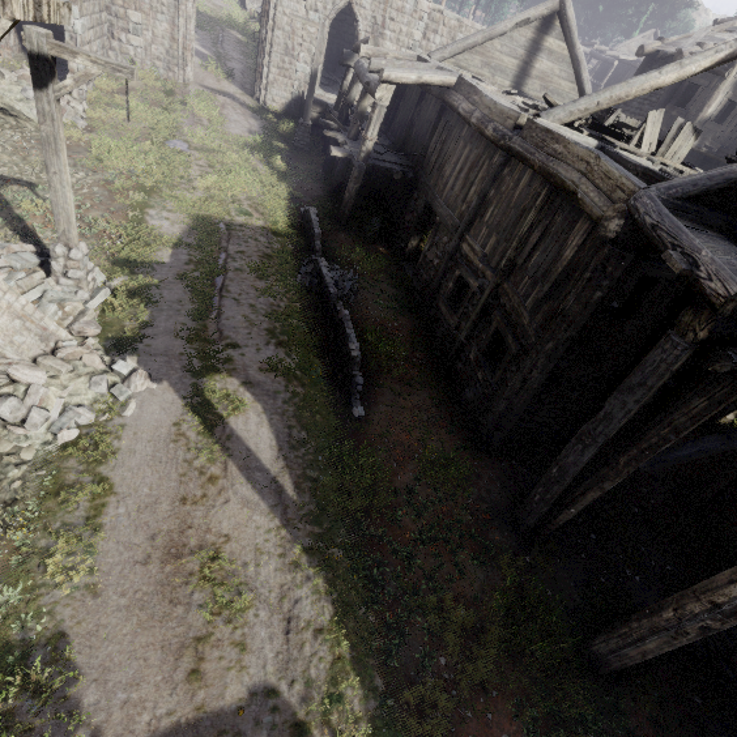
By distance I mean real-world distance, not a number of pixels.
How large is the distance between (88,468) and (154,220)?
8401 mm

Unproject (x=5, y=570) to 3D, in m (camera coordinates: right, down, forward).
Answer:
(-4.88, 2.73, 5.55)

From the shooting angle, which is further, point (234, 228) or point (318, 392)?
point (234, 228)

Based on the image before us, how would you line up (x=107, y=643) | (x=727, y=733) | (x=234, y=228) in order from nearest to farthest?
(x=107, y=643), (x=727, y=733), (x=234, y=228)

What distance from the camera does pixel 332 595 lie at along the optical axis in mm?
6481

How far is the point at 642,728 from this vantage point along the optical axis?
21.1ft

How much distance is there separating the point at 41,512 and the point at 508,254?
1008cm

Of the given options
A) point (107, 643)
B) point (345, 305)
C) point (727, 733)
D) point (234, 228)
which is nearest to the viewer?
point (107, 643)

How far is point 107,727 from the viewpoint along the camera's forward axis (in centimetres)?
465

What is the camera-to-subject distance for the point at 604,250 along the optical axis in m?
7.37

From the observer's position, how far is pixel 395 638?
6.31m

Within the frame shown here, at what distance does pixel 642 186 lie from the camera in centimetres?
710

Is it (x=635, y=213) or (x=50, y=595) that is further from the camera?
(x=635, y=213)

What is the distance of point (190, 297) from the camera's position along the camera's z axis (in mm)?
10483

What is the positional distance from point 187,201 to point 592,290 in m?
12.0

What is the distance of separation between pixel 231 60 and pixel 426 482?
2878cm

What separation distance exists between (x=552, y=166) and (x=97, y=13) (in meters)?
19.9

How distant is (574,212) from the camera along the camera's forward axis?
8.32m

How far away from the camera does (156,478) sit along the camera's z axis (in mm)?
6870

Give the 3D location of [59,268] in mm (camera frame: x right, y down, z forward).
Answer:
(-6404, -2053, 8764)

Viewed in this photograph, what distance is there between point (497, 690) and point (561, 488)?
137 inches

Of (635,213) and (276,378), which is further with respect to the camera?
(276,378)

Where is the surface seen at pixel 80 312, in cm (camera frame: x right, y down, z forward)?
(-614, -116, 897)
